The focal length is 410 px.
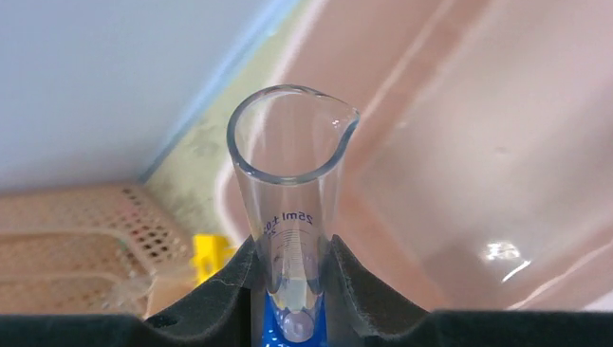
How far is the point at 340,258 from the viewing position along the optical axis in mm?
114

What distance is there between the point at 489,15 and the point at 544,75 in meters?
0.060

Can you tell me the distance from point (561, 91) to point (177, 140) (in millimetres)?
509

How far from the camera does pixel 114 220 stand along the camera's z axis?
614 millimetres

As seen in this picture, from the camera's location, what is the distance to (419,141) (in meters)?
0.355

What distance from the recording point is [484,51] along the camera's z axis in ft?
1.028

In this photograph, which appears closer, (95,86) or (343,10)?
(343,10)

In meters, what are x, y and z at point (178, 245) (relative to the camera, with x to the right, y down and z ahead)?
(-0.189, 0.106, 0.599)

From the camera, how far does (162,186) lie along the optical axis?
2.211 ft

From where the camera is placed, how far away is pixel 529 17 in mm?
291

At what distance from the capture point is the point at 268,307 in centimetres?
12.3

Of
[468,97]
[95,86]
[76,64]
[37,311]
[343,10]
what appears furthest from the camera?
[37,311]

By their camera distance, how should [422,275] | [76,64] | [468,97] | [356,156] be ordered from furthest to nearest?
1. [76,64]
2. [356,156]
3. [422,275]
4. [468,97]

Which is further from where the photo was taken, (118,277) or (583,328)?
(118,277)

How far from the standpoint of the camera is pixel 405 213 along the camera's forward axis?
366 mm

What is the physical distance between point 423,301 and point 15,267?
62.3 cm

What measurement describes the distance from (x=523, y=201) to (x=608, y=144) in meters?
0.063

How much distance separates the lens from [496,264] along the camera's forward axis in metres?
0.315

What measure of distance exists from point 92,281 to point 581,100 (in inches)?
28.08

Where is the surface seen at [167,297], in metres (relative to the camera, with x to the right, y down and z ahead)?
(-0.195, 0.174, 0.564)

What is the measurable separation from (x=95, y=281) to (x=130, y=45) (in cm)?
43.0

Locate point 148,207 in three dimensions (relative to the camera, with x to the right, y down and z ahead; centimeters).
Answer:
(-25.7, 5.5, 66.1)

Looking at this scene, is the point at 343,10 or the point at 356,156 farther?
the point at 356,156
